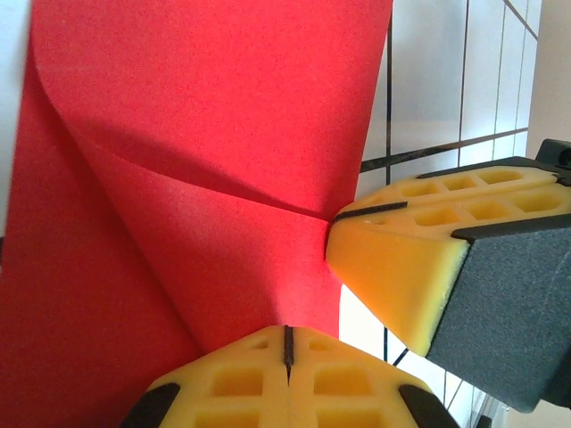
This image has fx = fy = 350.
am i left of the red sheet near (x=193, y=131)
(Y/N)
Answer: N
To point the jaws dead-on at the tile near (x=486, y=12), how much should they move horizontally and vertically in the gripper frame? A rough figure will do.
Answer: 0.13 m to the right; 0.09 m up
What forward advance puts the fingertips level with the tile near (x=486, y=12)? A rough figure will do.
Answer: ~0.20 m
